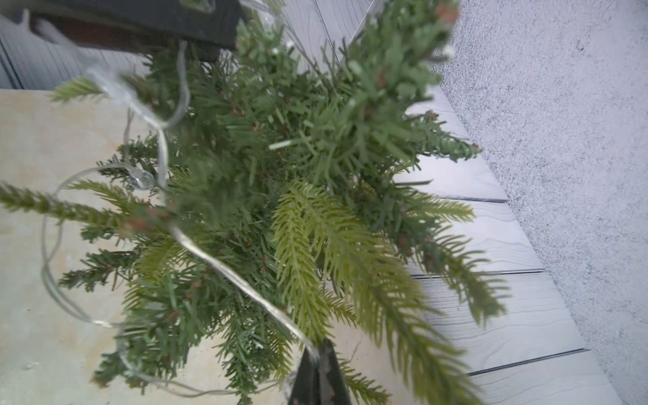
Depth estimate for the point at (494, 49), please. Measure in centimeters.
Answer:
36.9 centimeters
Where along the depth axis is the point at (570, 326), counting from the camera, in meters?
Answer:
0.358 meters
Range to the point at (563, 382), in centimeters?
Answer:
37.2 centimeters
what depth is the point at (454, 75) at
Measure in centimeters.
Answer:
42.1 centimeters
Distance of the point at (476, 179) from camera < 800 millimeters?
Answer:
Yes
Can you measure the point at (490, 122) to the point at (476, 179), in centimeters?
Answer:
9.4 centimeters
